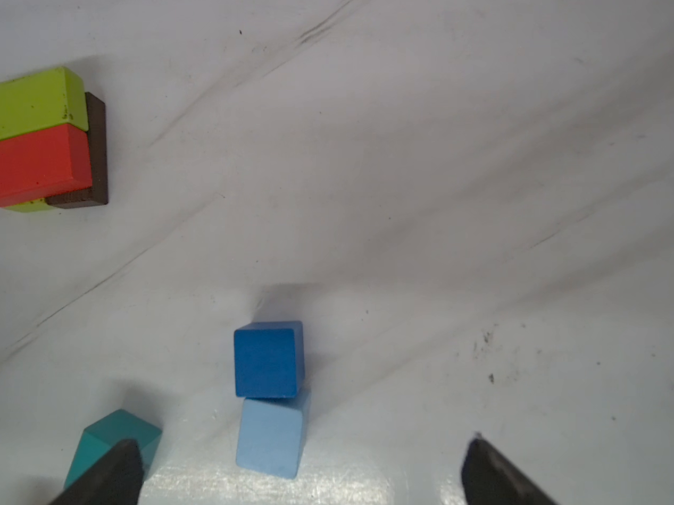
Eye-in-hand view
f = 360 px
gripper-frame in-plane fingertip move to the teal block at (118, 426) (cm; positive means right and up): (-9.6, -7.6)
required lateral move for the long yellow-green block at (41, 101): left
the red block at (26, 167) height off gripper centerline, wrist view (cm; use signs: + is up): 4.1
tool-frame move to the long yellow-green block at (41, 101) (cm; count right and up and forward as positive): (-13.7, 7.0, 14.7)
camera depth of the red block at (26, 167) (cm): 19.2
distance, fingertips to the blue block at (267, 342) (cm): 7.6
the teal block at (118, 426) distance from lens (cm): 19.2
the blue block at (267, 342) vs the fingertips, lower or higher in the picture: higher
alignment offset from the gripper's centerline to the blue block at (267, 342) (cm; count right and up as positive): (-1.4, -2.2)
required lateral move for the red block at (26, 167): left
